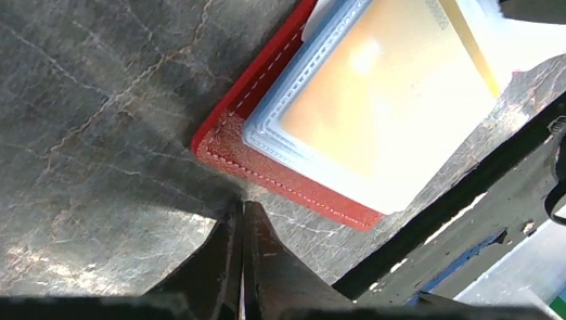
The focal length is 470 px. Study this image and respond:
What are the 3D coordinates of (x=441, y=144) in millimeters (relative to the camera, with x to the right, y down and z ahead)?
(55, -5, 169)

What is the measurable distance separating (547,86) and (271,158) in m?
0.15

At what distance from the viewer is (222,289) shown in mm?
80

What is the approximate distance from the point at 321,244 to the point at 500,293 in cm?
29.5

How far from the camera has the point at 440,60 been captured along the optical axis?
5.49 inches

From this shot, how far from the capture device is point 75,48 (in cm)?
9.0

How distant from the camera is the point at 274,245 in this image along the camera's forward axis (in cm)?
10.4

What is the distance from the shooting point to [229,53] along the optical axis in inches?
4.38

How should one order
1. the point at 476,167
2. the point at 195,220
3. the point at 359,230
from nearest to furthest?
the point at 195,220
the point at 359,230
the point at 476,167

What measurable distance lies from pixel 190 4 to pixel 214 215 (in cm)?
7.0

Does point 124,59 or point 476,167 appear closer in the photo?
point 124,59

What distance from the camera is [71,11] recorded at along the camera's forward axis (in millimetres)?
85

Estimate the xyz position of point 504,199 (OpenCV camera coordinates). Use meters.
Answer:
(0.126, 0.022, 0.278)

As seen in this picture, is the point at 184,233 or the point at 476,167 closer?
the point at 184,233

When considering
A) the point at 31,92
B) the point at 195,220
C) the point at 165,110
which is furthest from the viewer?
the point at 195,220

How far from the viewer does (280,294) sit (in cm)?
7.8

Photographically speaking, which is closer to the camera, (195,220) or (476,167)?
(195,220)

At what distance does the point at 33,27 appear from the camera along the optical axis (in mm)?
83

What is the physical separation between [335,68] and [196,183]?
5.0 cm

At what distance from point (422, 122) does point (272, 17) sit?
0.217 feet

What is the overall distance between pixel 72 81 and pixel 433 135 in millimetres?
116

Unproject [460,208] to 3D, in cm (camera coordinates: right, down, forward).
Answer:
(9.3, 2.6, 25.6)

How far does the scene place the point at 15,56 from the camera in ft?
0.28
